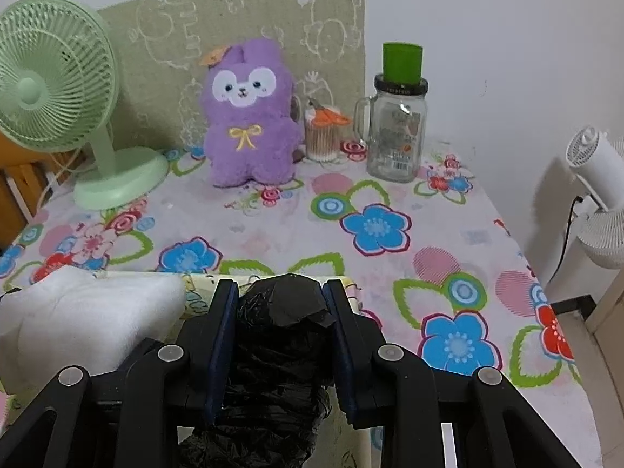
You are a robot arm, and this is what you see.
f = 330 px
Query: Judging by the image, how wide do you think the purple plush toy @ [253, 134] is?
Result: Maybe 12.0 centimeters.
